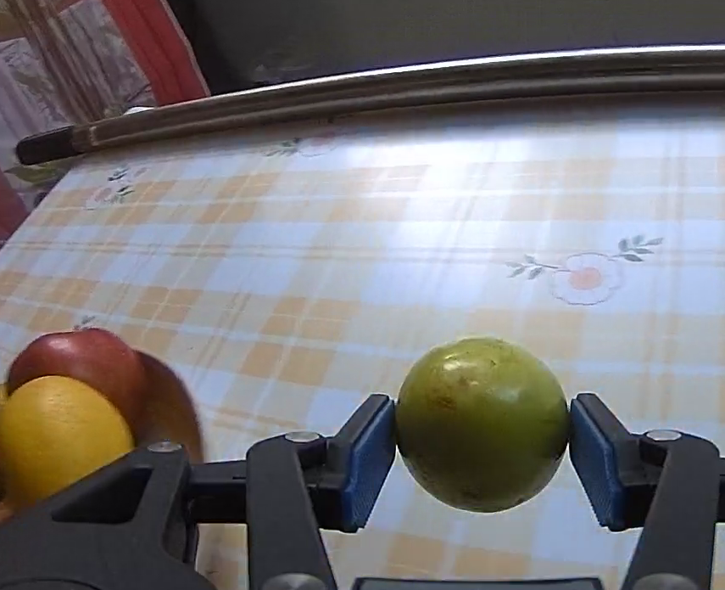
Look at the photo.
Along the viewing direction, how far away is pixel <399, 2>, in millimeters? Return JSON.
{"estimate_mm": 1403}

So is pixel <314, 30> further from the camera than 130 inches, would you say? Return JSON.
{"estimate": false}

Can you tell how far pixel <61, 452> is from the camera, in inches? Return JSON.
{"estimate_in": 7.8}

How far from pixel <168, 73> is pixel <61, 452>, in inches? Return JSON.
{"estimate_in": 36.2}

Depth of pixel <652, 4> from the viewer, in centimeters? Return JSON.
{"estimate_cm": 115.2}

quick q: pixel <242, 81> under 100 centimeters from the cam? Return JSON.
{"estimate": false}

